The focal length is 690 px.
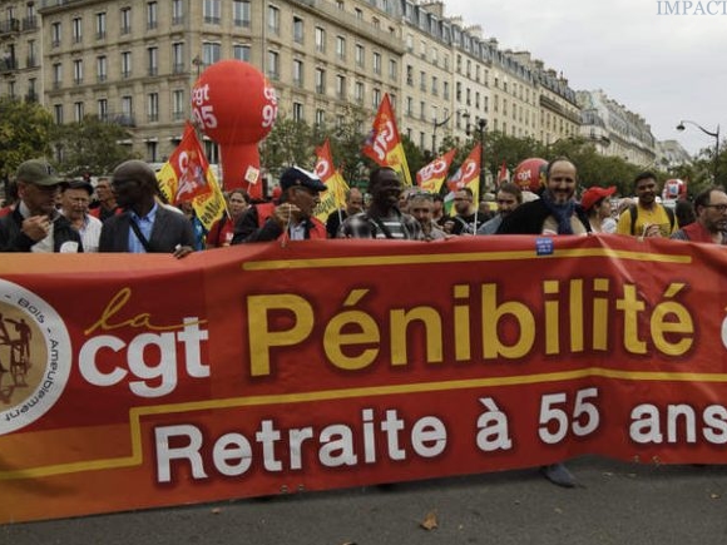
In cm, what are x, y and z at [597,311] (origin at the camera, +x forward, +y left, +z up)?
(415, -143, -24)

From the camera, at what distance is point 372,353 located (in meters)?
3.96

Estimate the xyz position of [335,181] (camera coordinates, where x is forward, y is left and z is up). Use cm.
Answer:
(1065, 42, 140)

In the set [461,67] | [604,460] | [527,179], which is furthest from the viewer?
[461,67]

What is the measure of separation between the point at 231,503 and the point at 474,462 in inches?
54.8

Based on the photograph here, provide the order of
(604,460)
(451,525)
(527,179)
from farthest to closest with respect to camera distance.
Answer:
(527,179)
(604,460)
(451,525)

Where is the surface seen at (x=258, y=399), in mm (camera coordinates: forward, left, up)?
(3853, 570, -694)

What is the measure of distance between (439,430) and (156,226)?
86.4 inches

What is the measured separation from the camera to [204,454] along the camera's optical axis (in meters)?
3.79

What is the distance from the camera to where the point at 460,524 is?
3.57 m

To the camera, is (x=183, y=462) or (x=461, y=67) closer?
(x=183, y=462)

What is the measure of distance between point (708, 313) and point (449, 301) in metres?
1.63

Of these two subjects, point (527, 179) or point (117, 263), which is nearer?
point (117, 263)

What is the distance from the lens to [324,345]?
12.9 ft

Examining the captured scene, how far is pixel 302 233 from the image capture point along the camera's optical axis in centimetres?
522

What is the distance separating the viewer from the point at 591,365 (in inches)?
164

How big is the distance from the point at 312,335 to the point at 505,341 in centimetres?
114

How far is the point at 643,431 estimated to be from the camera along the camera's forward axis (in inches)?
161

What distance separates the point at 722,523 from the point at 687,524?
0.19m

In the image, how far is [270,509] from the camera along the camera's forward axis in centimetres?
380

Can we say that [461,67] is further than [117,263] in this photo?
Yes

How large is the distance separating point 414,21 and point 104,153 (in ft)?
111

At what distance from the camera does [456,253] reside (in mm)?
4062
